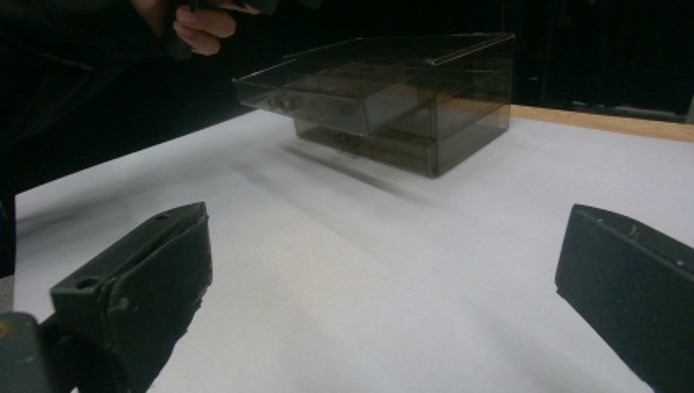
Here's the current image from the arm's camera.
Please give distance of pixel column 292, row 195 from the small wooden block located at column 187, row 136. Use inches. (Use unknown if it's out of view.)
unknown
